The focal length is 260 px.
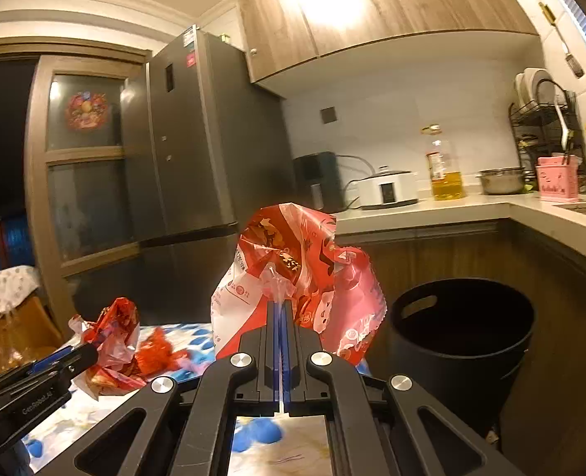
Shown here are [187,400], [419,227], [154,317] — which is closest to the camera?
[187,400]

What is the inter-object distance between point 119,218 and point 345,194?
1.291 m

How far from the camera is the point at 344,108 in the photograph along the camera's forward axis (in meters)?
1.296

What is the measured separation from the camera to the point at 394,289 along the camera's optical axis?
2.712ft

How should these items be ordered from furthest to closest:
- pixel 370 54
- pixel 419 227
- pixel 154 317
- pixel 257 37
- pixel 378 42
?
pixel 154 317 > pixel 257 37 > pixel 370 54 > pixel 378 42 > pixel 419 227

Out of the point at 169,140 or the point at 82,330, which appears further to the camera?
the point at 169,140

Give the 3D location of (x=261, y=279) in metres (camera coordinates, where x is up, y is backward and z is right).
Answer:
(-0.026, -0.157, -0.020)

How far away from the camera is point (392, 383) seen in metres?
0.067

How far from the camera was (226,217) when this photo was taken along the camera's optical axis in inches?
37.02

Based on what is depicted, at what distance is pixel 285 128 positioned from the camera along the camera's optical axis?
143.3cm

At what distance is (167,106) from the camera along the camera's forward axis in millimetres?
940

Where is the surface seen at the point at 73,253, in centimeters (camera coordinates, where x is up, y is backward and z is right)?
(-7.0, -95.3, -112.7)

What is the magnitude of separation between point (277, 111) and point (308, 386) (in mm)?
1512

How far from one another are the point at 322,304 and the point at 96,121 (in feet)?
5.483

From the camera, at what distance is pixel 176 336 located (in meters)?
0.491

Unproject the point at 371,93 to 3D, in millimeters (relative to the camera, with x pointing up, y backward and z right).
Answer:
(799, -1211, 441)

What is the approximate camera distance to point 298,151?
146.1 cm

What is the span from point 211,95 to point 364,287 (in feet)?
3.375

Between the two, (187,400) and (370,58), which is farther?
(370,58)

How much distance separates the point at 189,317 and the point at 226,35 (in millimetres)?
1543

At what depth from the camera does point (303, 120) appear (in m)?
1.414

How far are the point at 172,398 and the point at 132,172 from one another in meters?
1.439

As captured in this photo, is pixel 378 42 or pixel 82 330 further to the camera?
pixel 378 42
